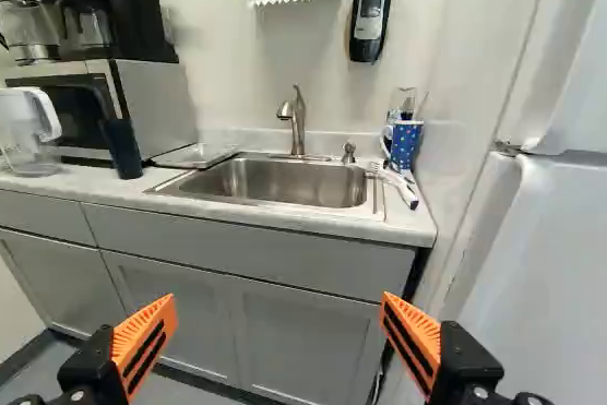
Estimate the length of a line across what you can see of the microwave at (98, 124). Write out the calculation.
Actual size ≈ 30.9 cm
Edges: (98, 60), (98, 161)
Size in the image = 161 - 60 = 101 px
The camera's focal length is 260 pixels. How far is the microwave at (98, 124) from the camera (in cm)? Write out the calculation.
Depth = focal length * actual size / size in the image = 260 * 30.9 / 101 = 79.5 cm
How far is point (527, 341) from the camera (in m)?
0.375
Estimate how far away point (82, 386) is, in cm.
10.4
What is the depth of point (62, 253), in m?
0.896
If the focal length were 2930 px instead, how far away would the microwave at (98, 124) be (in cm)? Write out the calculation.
Depth = focal length * actual size / size in the image = 2930 * 30.9 / 101 = 896.4 cm
